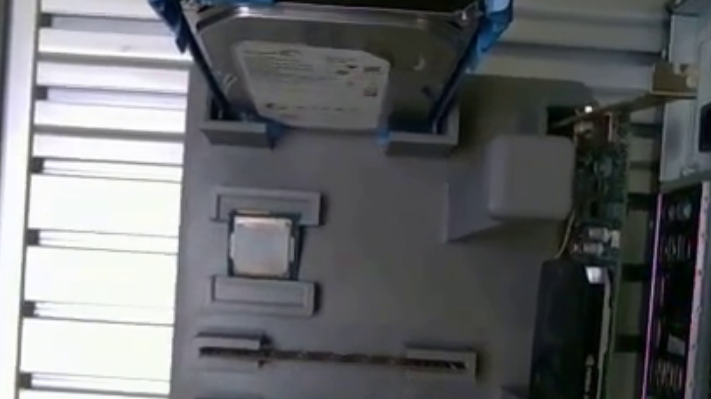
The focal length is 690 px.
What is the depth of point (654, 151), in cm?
38.0
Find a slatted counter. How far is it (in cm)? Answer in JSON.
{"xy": [105, 300], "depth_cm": 37.7}
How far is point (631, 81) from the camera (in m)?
0.380
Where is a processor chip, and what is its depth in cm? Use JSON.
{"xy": [261, 245], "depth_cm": 36.3}
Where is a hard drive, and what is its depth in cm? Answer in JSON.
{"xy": [323, 56], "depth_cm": 26.1}
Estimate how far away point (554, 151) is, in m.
0.235
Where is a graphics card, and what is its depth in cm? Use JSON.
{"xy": [571, 361], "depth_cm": 31.0}
